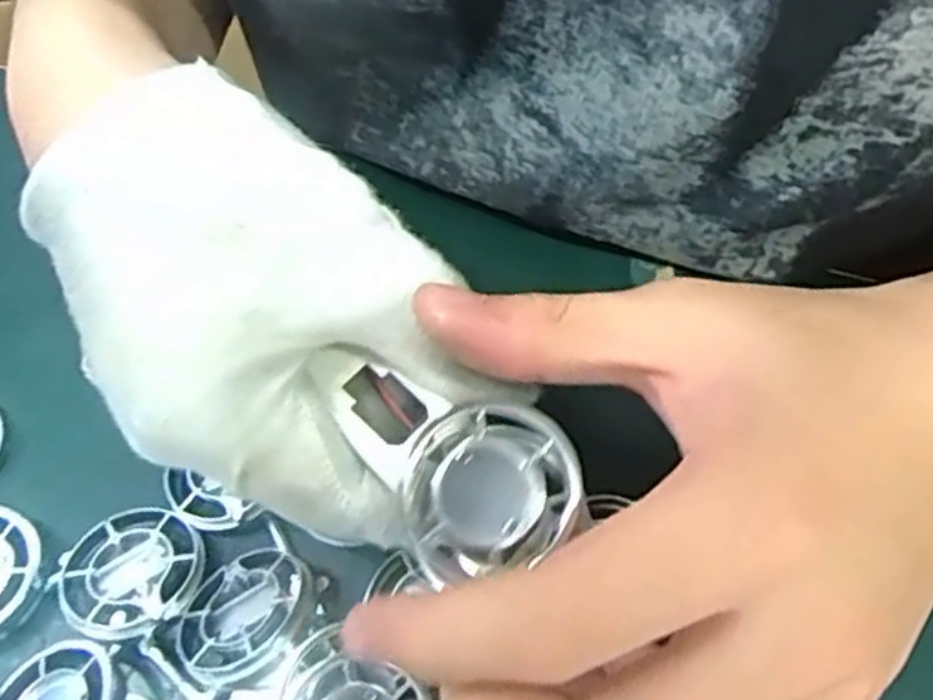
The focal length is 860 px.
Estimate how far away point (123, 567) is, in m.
0.248
